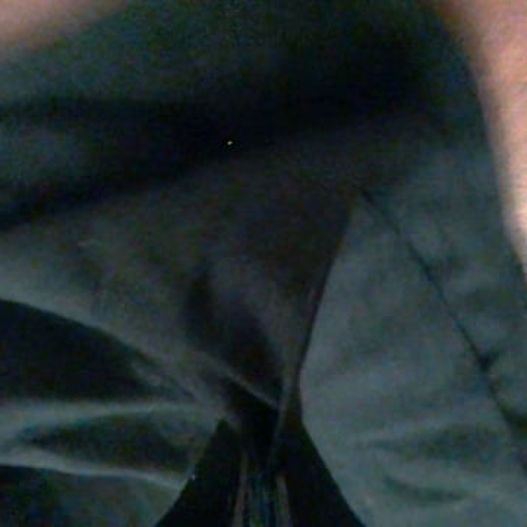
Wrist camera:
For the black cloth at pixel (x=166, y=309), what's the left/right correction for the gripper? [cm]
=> 2.8cm left
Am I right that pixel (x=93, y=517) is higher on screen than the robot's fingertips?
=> no
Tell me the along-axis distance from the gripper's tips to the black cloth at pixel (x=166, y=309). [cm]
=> approx. 4.9cm
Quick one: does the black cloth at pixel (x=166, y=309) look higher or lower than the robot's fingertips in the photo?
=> higher
